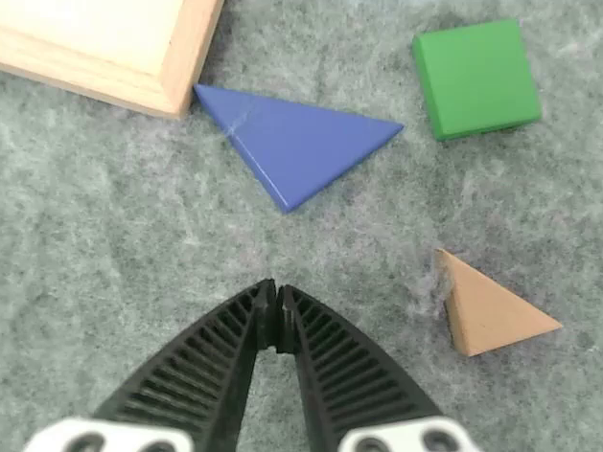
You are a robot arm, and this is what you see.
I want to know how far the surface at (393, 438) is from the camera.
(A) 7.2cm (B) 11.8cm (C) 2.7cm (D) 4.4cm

A

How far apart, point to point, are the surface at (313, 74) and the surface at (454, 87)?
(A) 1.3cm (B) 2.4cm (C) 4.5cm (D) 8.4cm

C

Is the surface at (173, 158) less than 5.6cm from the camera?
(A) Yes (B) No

B

